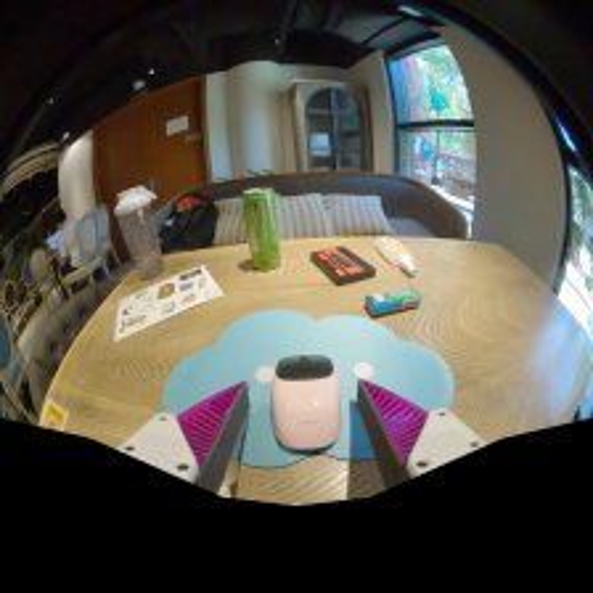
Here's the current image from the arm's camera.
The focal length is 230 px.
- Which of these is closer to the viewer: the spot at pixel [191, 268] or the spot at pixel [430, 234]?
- The spot at pixel [191, 268]
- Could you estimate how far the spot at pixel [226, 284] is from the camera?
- Roughly 41.4 cm
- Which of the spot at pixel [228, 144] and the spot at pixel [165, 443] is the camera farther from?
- The spot at pixel [228, 144]
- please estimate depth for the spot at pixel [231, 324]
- Roughly 32.0 cm
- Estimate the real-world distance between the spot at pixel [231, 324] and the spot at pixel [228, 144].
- Roughly 279.2 cm
